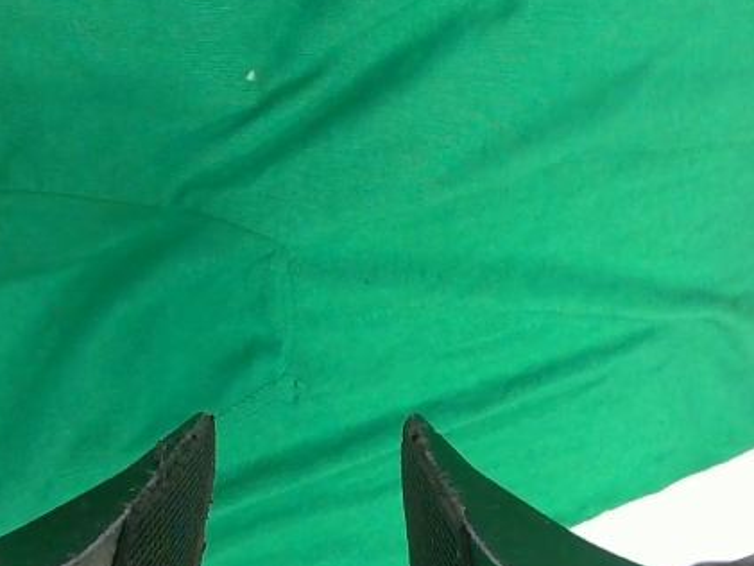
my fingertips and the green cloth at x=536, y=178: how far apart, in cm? 13.5
